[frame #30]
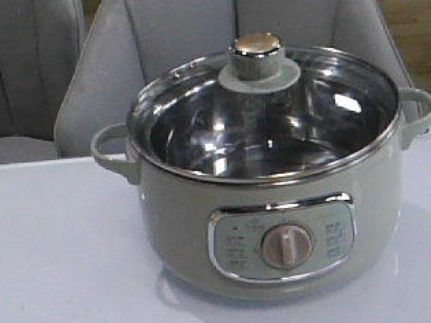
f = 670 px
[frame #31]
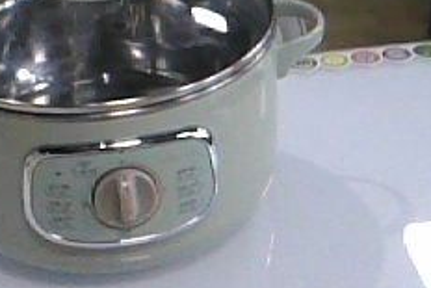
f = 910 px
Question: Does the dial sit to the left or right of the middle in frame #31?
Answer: Left.

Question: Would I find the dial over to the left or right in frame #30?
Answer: Right.

